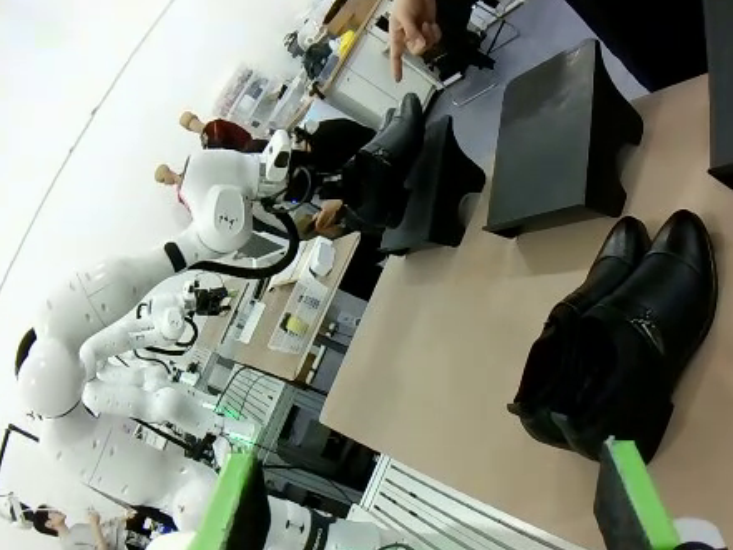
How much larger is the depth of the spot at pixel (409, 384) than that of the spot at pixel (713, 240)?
Around 433 mm
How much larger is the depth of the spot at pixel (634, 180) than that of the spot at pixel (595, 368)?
Around 207 mm
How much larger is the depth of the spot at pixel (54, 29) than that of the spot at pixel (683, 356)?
Around 4237 mm
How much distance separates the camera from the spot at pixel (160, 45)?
Around 5143 mm
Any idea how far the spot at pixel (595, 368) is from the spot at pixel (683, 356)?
Around 87 mm
